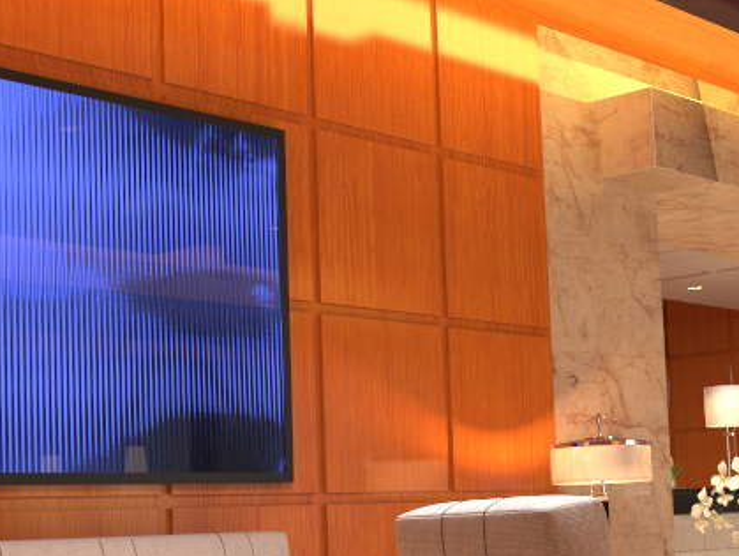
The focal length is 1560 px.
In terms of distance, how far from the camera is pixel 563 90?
815 centimetres

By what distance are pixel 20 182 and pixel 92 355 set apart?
26.0 inches

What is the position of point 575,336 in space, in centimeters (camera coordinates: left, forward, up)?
(-106, 794, -30)

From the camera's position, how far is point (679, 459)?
1648 cm

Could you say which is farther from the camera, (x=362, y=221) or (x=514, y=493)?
(x=514, y=493)

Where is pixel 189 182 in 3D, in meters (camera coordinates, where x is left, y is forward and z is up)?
(0.69, 6.15, 0.37)

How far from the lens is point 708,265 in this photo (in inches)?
488

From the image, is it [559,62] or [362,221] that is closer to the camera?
[362,221]

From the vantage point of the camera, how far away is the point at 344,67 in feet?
22.7

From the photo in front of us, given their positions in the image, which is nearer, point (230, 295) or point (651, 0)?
point (230, 295)

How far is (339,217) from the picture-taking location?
6.78 meters

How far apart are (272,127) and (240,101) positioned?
0.17m

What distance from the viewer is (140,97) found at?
6103 millimetres

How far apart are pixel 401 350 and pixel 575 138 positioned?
6.14 feet

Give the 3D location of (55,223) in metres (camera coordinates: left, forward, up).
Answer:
(1.11, 5.69, 0.19)

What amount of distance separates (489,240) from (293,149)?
1.27m

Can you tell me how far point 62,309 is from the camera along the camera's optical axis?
565 centimetres

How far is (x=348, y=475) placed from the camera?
260 inches

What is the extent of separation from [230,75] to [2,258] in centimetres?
139

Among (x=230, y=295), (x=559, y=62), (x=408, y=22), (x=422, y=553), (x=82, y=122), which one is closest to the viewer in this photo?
(x=422, y=553)

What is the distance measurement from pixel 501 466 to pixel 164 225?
7.18 ft

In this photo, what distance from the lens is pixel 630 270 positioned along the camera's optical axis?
27.4 feet

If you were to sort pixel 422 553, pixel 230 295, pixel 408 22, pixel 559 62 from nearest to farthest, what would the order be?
pixel 422 553 → pixel 230 295 → pixel 408 22 → pixel 559 62
